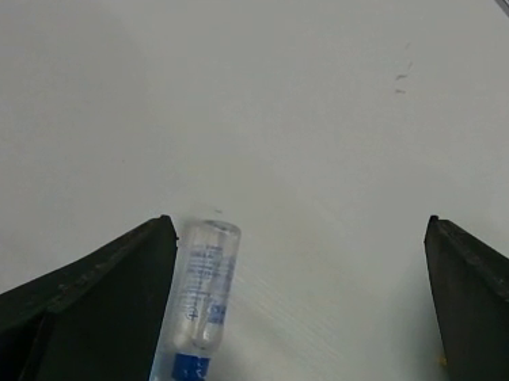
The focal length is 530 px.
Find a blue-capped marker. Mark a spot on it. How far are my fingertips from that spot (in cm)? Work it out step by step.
Where the fingertips would meet: at (298, 232), depth ≈ 14.9 cm
Blue-capped marker: at (198, 315), depth ≈ 36.3 cm
Ahead = object depth - fingertip depth = 36.3 - 14.9 = 21.4 cm
Right of the fingertips ≈ -7.8 cm
Down from the fingertips ≈ 8.4 cm
Distance = sqrt(ahead^2 + right^2 + down^2) = sqrt(21.4^2 + (-7.8)^2 + 8.4^2) = 24.3 cm
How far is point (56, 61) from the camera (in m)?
0.362
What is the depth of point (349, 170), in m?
0.475
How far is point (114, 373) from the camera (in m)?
0.107
